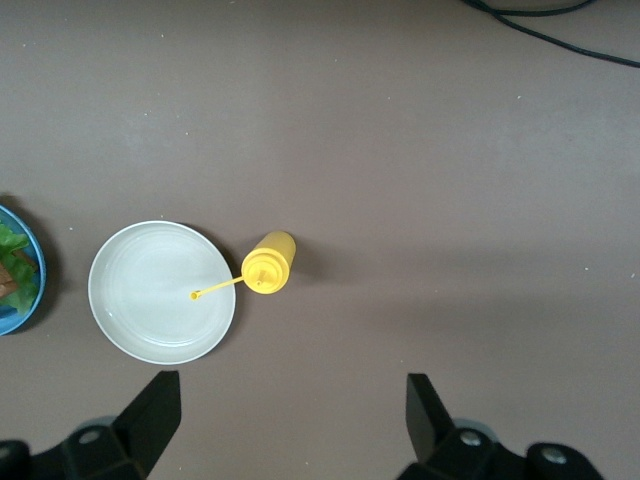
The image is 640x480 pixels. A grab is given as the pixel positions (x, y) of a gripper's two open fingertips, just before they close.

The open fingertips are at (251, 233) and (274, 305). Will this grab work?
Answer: Yes

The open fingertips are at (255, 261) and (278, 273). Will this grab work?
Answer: No

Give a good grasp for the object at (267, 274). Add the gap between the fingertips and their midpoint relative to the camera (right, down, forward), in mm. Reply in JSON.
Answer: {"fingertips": [[259, 299], [260, 235]], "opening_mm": 69, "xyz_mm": [-65, 27, 404]}

